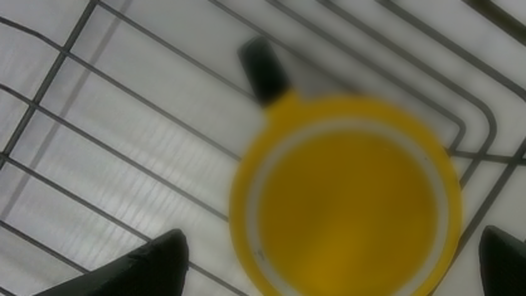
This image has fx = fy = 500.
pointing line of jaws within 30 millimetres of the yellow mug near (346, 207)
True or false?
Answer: true
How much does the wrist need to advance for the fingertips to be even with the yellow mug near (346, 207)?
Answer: 20 millimetres
